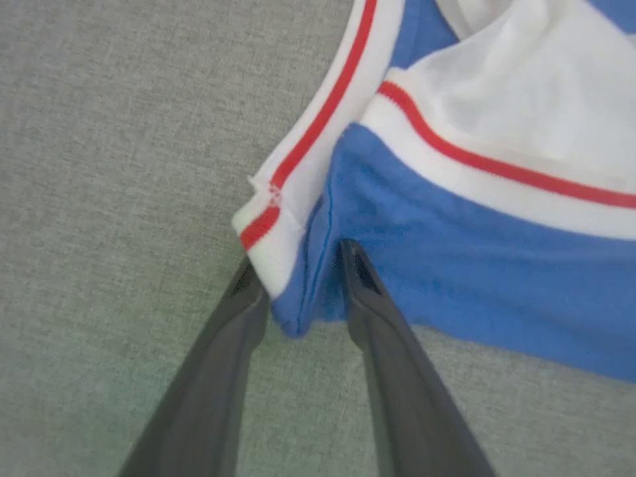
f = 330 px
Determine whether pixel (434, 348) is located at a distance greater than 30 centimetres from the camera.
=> No.
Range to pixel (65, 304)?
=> Approx. 9.4 centimetres.
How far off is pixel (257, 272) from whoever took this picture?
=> Approx. 8.7 centimetres.
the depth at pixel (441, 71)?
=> Approx. 10.4 centimetres.
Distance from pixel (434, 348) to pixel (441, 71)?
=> Approx. 9.0 centimetres.
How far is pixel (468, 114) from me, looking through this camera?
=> Approx. 10.5 centimetres.
